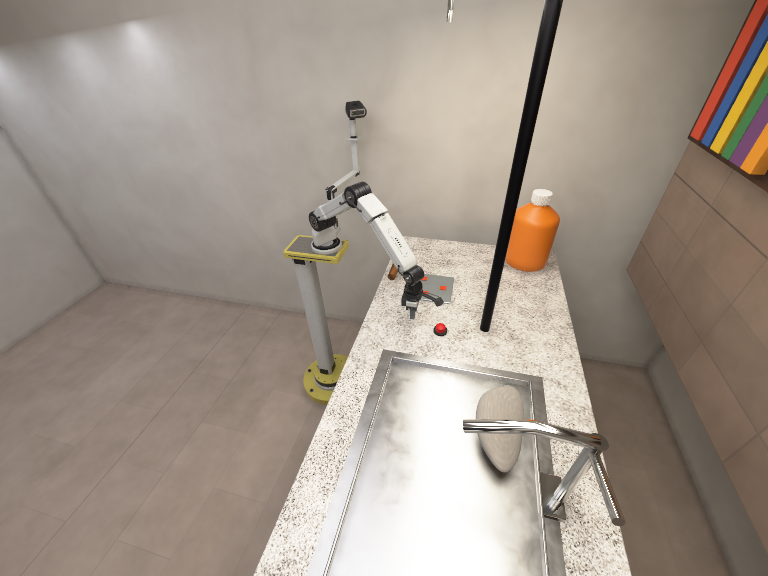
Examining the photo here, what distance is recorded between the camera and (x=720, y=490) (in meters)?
1.514

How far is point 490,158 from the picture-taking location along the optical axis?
1.671m

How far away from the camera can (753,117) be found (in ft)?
2.754

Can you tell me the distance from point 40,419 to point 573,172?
3.280m

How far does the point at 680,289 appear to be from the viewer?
3.843ft

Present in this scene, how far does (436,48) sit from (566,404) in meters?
1.470

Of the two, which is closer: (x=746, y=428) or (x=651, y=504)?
(x=746, y=428)

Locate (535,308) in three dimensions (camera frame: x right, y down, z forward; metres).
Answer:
(0.605, 0.082, 1.368)

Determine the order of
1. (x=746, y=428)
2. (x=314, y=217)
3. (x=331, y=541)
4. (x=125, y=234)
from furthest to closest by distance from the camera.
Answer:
(x=125, y=234) → (x=314, y=217) → (x=746, y=428) → (x=331, y=541)

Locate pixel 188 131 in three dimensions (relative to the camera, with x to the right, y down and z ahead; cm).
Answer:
(-113.9, -91.2, 199.7)

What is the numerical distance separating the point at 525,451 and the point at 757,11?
1278mm

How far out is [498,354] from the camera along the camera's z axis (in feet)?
3.908

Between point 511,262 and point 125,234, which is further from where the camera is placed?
point 125,234

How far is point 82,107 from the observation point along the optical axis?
2.079 m

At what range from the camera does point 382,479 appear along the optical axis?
883 millimetres

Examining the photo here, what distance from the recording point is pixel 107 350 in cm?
248.7

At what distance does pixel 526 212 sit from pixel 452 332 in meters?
0.618

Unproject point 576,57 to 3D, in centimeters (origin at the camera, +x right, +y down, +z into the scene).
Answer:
(76.4, -91.5, 136.1)

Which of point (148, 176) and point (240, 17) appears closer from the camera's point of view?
point (240, 17)

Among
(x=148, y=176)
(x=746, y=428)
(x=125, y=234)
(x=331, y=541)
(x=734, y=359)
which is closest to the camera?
(x=331, y=541)

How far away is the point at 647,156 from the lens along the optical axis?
150.4 cm

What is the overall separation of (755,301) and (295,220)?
2.061 meters

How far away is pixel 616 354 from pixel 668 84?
1545 mm
